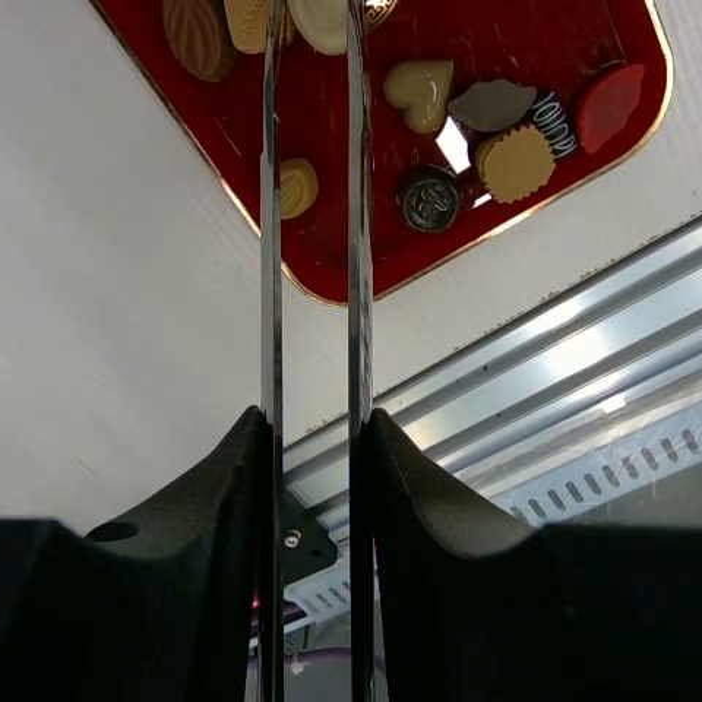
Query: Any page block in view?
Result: No
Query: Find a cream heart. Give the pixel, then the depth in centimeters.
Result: <420, 91>, 22.1cm
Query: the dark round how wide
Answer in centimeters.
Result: 2.6cm
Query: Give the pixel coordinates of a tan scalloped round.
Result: <514, 161>
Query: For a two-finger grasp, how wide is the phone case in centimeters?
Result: I can't spot any phone case.
